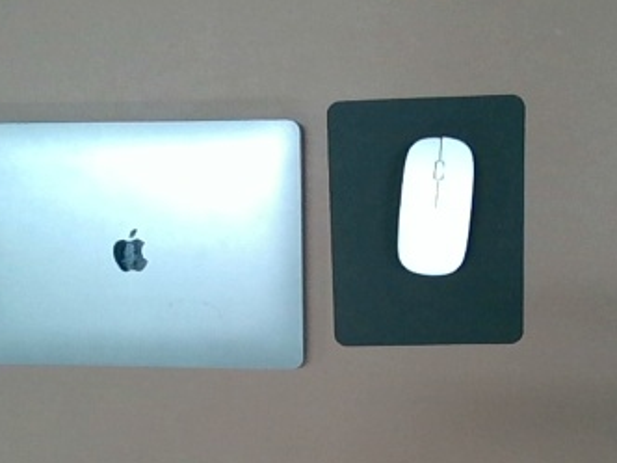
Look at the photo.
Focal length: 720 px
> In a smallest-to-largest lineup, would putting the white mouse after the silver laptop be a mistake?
yes
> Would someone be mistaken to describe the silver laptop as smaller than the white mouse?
yes
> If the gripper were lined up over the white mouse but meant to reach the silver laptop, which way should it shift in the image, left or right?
left
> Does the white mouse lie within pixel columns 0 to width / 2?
no
